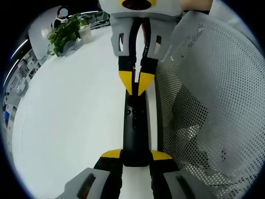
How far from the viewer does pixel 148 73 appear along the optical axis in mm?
118

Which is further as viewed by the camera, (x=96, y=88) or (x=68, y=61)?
(x=68, y=61)

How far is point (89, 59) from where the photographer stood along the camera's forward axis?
0.852ft

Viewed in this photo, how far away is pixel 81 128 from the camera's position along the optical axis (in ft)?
0.453

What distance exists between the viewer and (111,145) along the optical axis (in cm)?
12.6

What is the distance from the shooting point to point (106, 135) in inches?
5.26

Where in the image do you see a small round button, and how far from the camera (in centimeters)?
(129,111), 14.2 centimeters

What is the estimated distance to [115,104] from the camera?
0.162 metres

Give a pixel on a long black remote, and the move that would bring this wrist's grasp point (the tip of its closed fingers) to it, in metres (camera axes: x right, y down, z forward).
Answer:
(134, 124), offset (0.000, -0.023, 0.006)

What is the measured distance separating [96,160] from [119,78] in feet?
0.588

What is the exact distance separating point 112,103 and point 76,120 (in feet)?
0.274

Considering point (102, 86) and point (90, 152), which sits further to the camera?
point (102, 86)

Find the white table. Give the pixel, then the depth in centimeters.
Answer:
[70, 115], 14.9 centimeters

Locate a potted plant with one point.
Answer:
(66,33)

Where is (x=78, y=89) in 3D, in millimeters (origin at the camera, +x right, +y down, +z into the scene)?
(-151, -44, 186)

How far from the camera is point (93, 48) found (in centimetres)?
31.4

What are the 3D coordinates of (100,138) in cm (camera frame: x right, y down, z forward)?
(-6.1, 5.4, 13.1)

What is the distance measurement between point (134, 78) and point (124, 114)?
6.0 centimetres

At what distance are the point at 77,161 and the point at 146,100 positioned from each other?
17.0 cm

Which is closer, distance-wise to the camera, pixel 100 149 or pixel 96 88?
pixel 100 149

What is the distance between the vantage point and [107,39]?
1.247ft
